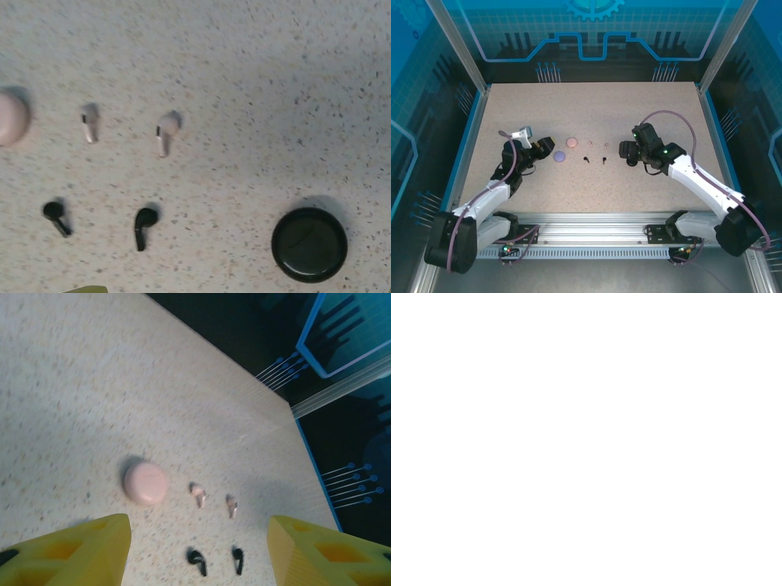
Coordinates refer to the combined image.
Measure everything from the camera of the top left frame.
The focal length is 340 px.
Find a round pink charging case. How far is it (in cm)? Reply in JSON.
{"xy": [0, 119], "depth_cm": 28.1}
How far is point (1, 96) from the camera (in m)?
0.286
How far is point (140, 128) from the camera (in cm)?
27.5
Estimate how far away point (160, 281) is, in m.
0.248
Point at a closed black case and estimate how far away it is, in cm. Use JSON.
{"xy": [309, 244], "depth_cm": 21.7}
